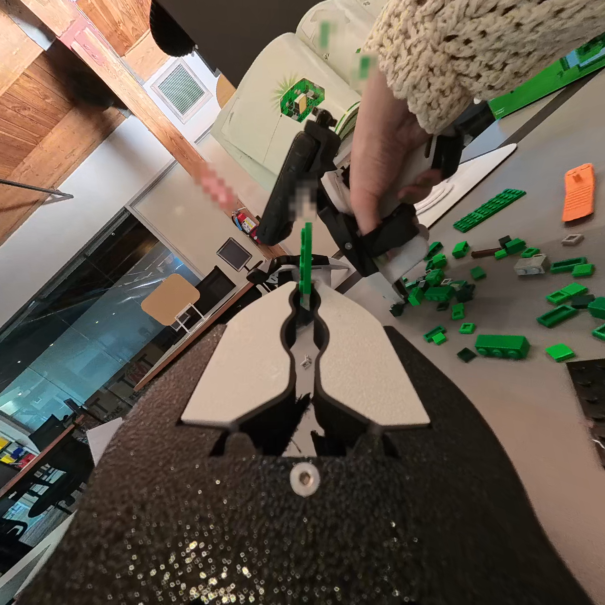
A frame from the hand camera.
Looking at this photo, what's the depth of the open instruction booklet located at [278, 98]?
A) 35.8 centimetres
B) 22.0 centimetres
A) 35.8 centimetres
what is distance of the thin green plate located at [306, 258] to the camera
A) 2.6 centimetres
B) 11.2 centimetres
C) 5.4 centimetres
B) 11.2 centimetres
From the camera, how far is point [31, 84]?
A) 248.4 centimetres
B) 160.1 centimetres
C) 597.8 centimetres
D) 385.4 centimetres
A) 248.4 centimetres
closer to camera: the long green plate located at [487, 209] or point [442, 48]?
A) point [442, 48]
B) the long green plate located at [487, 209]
A) point [442, 48]
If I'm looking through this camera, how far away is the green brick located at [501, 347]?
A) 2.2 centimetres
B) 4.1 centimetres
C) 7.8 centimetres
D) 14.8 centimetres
D) 14.8 centimetres
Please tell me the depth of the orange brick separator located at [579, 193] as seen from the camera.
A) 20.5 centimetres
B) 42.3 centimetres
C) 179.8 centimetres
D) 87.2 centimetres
A) 20.5 centimetres
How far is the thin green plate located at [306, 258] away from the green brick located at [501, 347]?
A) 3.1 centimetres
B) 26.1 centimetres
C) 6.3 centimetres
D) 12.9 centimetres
D) 12.9 centimetres
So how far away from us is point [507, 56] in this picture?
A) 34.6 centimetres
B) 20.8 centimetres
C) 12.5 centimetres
C) 12.5 centimetres
